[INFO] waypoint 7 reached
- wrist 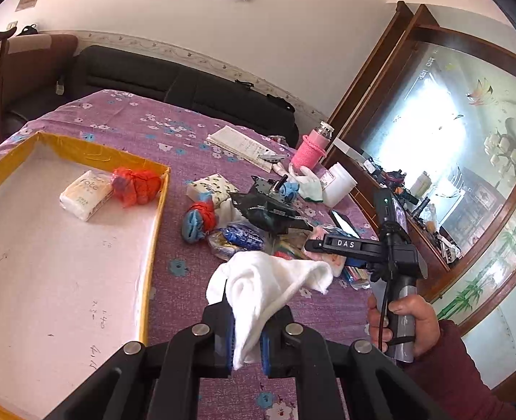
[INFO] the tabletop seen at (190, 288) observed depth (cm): 21.1
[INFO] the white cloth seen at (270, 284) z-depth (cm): 8.9
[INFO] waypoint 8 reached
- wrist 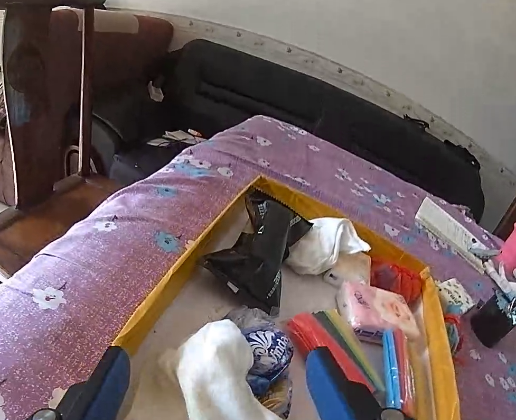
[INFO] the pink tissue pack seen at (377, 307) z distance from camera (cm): 26.8
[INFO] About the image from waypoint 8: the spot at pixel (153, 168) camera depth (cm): 117.5
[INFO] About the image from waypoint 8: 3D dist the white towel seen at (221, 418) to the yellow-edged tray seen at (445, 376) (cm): 20.2
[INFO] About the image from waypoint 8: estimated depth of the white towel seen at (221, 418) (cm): 12.4
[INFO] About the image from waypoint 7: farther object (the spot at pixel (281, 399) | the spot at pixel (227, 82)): spot at pixel (227, 82)
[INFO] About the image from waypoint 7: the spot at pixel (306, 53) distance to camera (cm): 153.8
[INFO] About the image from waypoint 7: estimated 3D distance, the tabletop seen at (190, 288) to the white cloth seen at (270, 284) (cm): 15.1
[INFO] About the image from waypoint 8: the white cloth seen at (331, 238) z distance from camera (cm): 31.2
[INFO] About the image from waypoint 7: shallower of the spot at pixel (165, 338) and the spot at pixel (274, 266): spot at pixel (274, 266)
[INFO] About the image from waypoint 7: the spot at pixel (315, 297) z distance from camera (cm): 29.5
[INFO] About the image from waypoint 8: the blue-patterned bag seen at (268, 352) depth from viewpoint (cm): 17.7
